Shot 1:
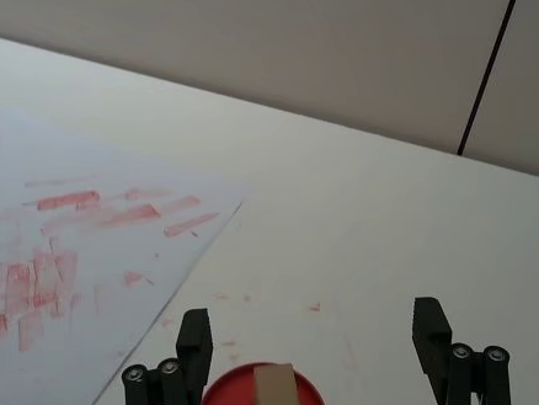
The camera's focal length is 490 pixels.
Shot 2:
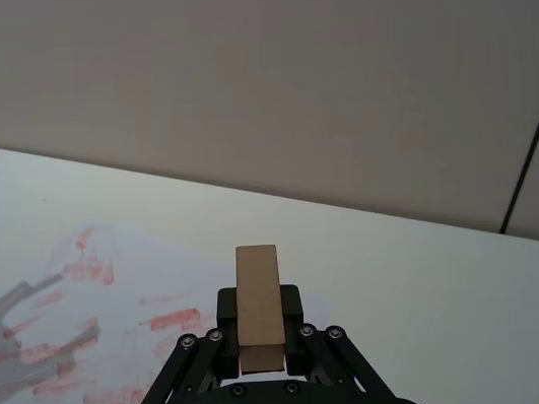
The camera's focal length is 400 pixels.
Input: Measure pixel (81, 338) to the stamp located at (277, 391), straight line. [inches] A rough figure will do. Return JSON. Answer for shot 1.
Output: {"result_in": 6}
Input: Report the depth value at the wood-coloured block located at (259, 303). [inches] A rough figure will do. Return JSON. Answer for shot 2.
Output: {"result_in": 6}
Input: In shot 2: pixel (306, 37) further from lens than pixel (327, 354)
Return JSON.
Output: {"result": true}
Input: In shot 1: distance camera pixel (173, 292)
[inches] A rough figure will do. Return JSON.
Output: {"result_in": 13}
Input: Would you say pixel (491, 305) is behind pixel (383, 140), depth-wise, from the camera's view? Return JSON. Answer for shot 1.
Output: {"result": false}
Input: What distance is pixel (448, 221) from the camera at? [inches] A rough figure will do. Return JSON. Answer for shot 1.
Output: {"result_in": 15}
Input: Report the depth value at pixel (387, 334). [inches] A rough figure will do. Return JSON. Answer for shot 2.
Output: {"result_in": 13}
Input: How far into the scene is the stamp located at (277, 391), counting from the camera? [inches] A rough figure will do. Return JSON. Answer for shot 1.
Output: {"result_in": 8}
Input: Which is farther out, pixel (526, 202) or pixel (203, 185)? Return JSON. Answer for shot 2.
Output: {"result": "pixel (203, 185)"}
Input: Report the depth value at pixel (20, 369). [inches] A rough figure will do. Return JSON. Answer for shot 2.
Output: {"result_in": 12}
